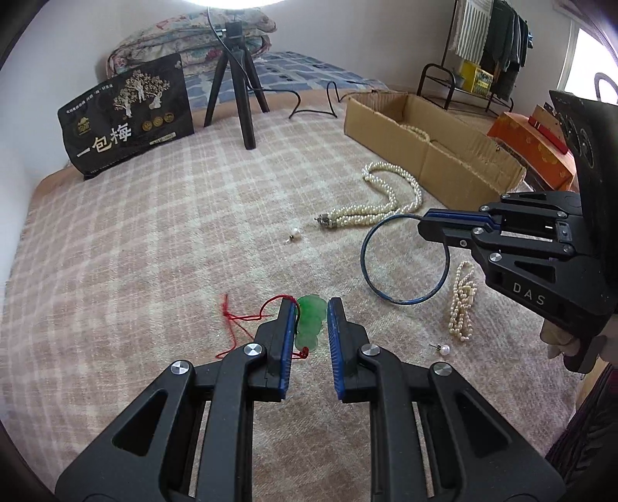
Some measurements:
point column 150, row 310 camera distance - 16 cm
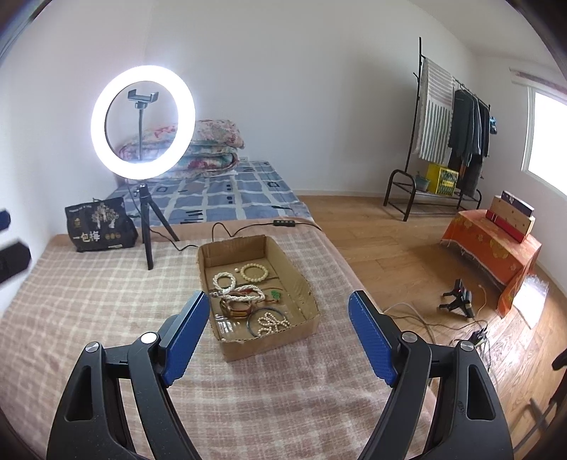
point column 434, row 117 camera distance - 130 cm
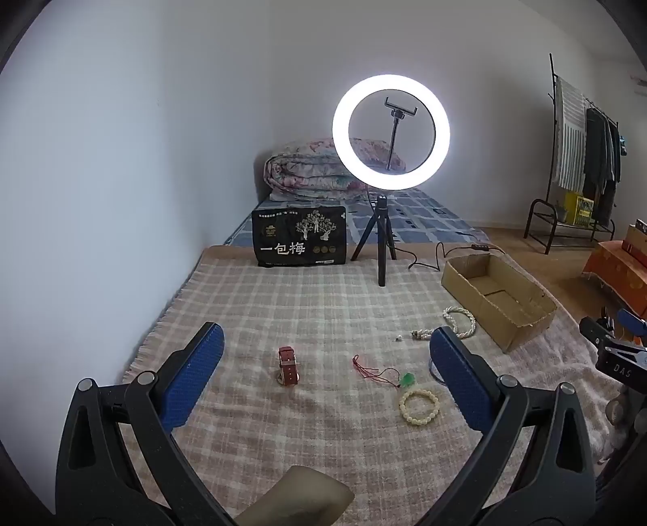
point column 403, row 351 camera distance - 37 cm
